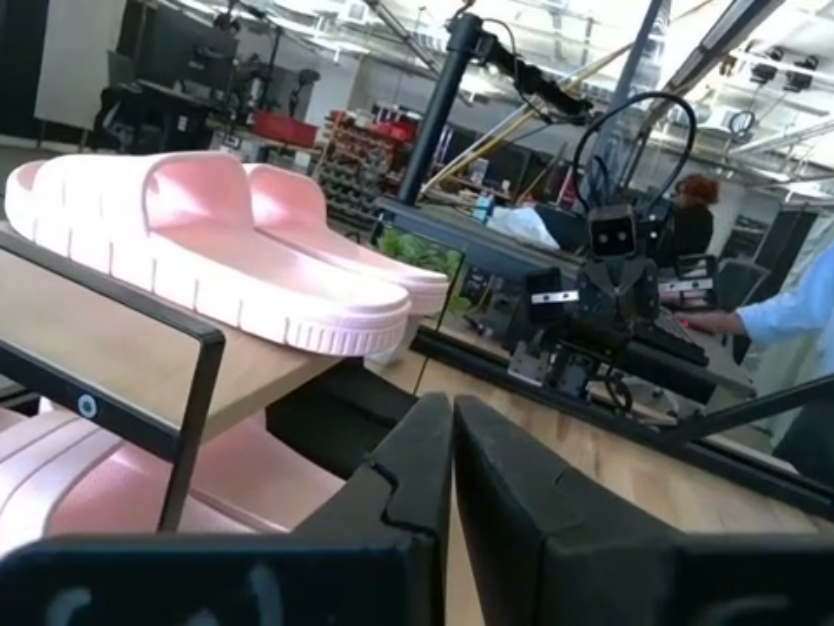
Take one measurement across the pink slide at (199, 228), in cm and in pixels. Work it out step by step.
True span: about 20.9 cm
Edges: (44, 162), (407, 316)
Apparent span = sqrt((407 - 44)^2 + (316 - 162)^2) = 394 px
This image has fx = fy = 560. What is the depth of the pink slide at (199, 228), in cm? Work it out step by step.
Depth = focal length * true span / apparent span = 560 * 20.9 / 394 = 29.7 cm
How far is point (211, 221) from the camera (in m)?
0.34
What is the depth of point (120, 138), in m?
3.77
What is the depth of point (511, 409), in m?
0.71
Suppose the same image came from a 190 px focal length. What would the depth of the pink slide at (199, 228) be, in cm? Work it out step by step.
Depth = focal length * true span / apparent span = 190 * 20.9 / 394 = 10.1 cm
